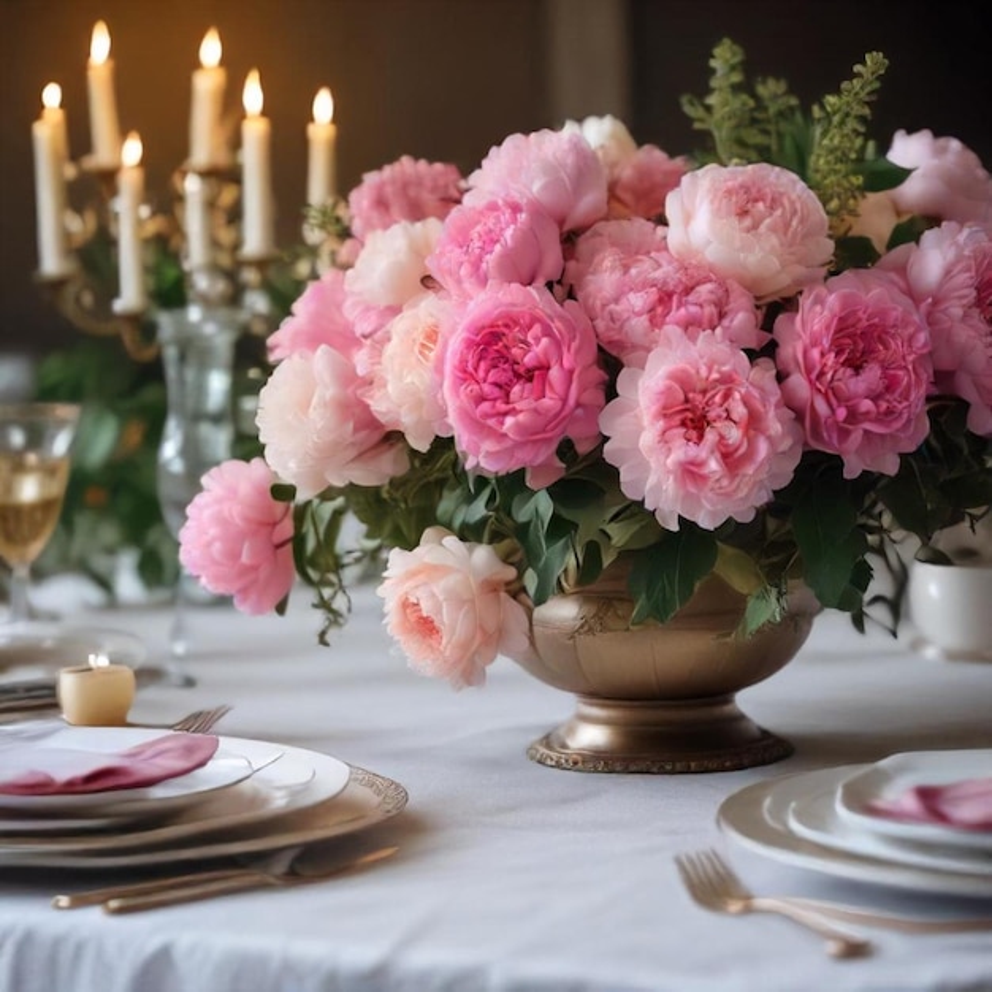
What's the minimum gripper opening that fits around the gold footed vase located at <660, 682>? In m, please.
0.18 m.

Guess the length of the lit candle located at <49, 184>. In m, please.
0.20 m.

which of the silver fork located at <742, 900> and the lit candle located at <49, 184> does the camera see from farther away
The lit candle.

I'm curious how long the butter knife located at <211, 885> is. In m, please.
0.20 m.

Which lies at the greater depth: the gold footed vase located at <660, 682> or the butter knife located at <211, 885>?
The gold footed vase.

